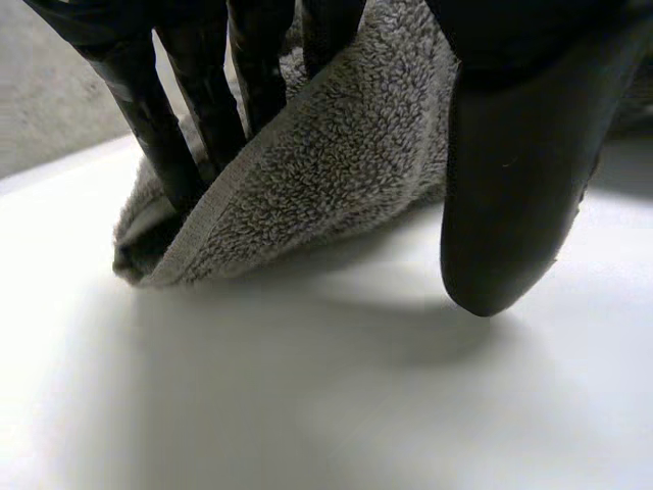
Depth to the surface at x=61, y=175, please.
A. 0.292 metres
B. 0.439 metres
B

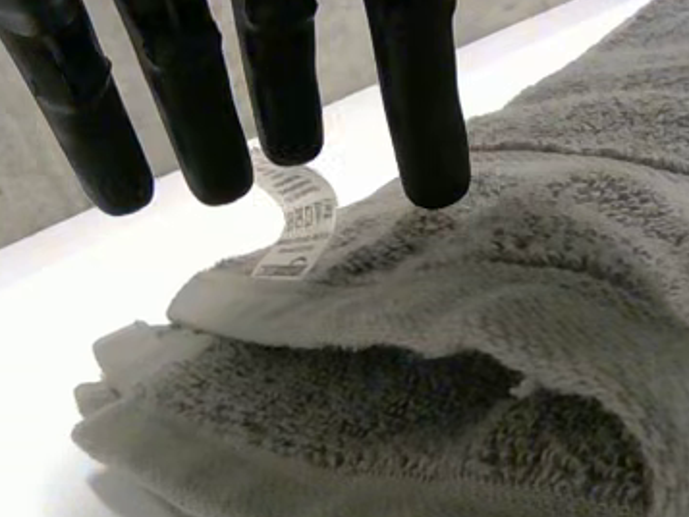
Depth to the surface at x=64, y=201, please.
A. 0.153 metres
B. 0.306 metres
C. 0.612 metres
C

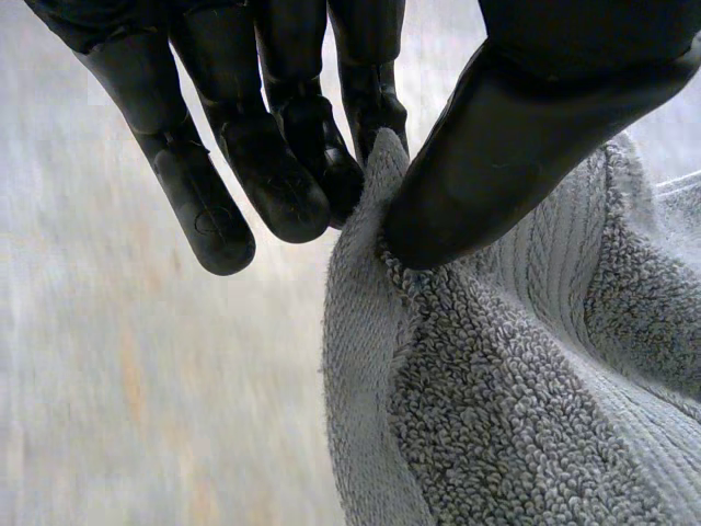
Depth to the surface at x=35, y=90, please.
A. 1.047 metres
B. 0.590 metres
B

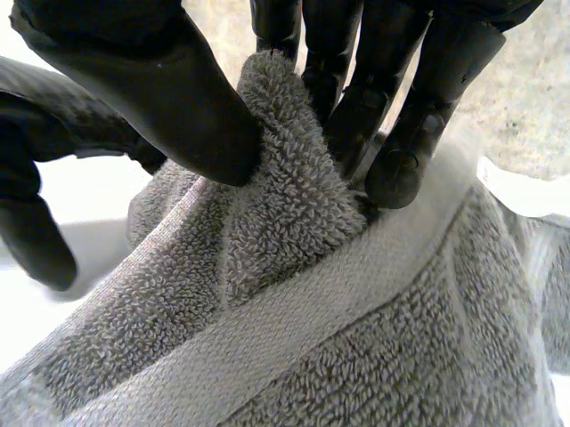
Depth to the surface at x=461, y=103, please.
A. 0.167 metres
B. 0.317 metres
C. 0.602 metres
C

